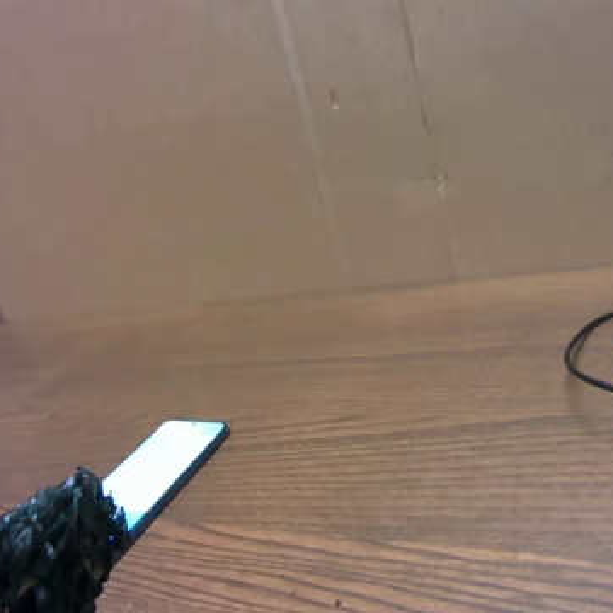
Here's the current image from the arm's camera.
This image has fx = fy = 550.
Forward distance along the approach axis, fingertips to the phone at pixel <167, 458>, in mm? Around 287mm to go.
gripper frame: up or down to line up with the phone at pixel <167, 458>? Move the gripper down.
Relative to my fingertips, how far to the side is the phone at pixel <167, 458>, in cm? Looks like 18.4cm left.
